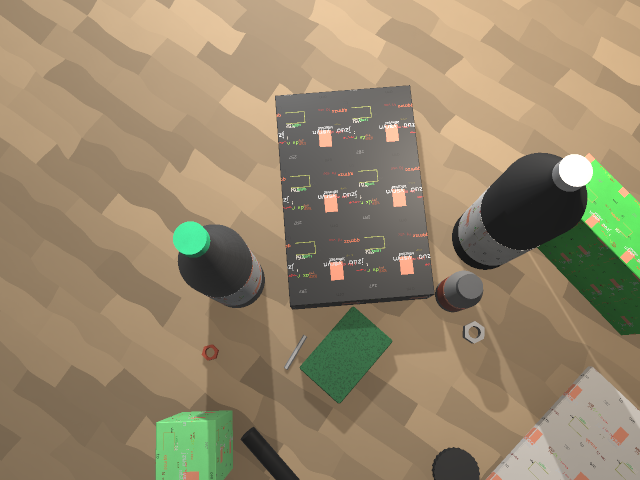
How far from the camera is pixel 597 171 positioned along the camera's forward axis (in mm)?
691

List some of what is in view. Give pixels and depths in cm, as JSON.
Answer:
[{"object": "sponge", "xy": [346, 354], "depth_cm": 77.7}, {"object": "nut", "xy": [478, 328], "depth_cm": 80.3}]

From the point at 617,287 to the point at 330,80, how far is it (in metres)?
0.48

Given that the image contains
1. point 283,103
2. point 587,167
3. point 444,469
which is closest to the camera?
point 587,167

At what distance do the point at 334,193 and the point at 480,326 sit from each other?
263 millimetres

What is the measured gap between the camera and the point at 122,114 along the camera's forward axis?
87.4 cm

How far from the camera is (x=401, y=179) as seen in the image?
0.79m

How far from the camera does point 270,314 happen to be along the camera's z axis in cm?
81.8

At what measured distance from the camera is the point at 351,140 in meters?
0.80

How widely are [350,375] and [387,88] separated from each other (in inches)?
15.22

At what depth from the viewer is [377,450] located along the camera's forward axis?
783mm

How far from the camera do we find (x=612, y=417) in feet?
2.54

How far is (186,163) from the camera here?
2.819ft

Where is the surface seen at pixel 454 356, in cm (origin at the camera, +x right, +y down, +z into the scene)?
(18.0, 15.6, 80.6)

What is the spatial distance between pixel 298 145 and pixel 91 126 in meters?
0.31

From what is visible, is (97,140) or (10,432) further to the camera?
(97,140)

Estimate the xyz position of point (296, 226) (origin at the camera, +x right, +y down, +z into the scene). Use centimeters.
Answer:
(-3.1, -1.8, 78.2)

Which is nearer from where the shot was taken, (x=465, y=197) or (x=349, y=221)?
(x=349, y=221)
